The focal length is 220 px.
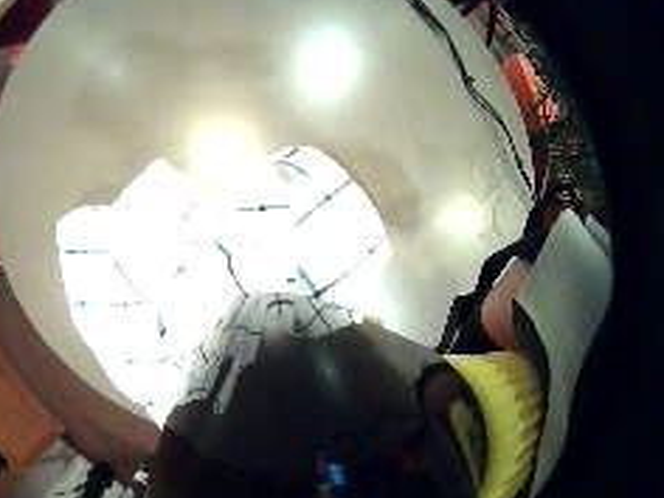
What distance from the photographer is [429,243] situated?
0.714 feet

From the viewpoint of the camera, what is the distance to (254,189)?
160 millimetres

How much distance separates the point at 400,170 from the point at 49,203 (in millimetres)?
356

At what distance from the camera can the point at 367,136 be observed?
185mm

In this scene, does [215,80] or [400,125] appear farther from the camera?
[400,125]

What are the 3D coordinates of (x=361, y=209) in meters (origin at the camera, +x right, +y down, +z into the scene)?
(0.025, -0.032, 0.186)

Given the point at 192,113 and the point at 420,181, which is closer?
the point at 192,113

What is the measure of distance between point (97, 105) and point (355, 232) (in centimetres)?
27.2

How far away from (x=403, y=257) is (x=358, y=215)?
61 millimetres

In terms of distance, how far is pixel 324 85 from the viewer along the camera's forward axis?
0.554 feet

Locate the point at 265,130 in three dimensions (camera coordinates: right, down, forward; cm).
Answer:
(-4.6, -9.6, 15.8)

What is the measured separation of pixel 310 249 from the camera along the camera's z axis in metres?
0.178

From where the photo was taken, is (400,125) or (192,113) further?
(400,125)

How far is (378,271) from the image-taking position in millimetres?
201

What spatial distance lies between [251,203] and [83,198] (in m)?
0.168

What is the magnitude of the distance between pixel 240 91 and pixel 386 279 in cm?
20.6

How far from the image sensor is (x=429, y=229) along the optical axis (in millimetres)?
215

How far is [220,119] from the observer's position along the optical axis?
14.5 centimetres

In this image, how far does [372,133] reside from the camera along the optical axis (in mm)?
186

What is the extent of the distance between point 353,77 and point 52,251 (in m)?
0.356

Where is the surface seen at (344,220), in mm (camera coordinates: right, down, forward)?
(11, -23, 184)
